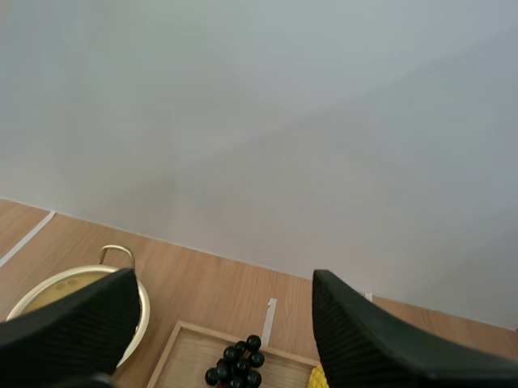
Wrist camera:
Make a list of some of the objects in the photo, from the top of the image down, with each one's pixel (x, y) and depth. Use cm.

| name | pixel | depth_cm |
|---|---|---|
| gold pot | [63, 284] | 42.2 |
| wooden tray | [190, 350] | 43.6 |
| black grape bunch | [239, 363] | 39.4 |

